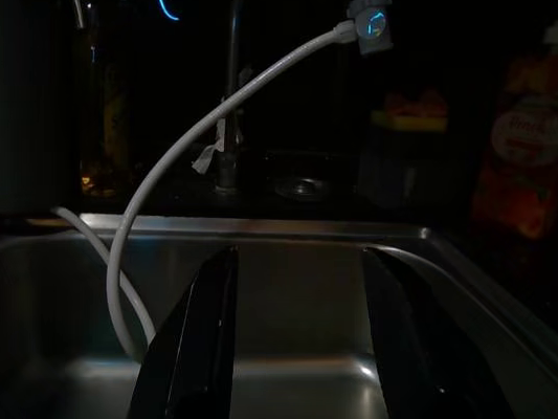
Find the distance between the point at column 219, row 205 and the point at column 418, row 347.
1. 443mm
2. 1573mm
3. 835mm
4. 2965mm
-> 1
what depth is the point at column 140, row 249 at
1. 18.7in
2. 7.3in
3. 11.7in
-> 1
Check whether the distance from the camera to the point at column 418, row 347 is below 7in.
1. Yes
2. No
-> 1
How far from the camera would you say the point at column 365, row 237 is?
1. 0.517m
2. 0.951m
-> 1
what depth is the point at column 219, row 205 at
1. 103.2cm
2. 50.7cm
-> 2
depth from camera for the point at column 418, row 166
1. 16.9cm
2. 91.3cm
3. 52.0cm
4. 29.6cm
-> 3
